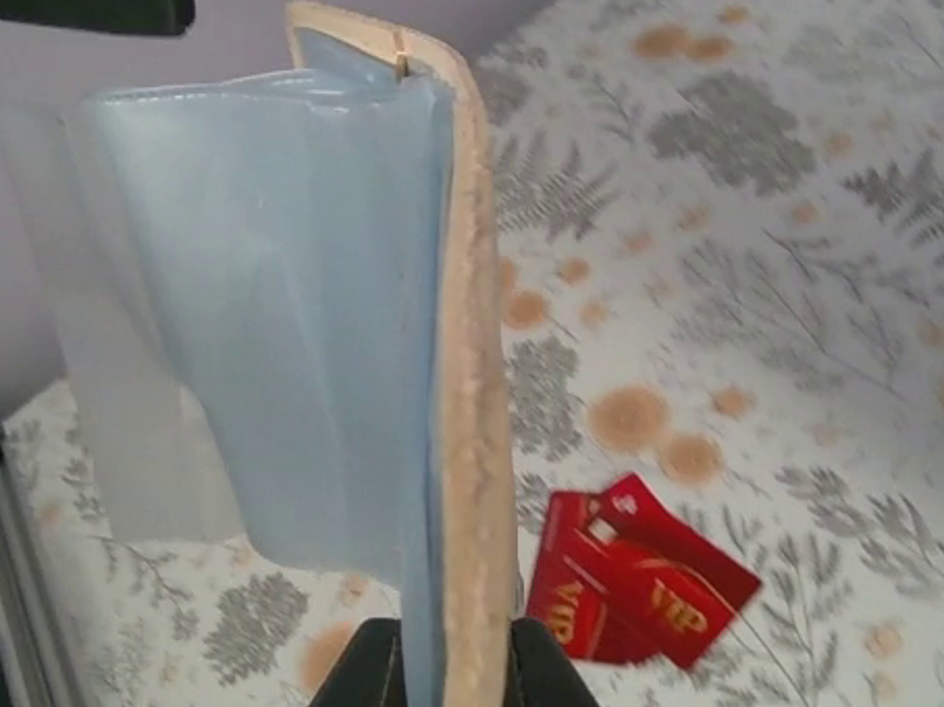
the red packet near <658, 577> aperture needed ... 5.5 centimetres.
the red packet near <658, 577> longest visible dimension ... 8.0 centimetres.
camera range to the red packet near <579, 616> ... 41.6 centimetres.
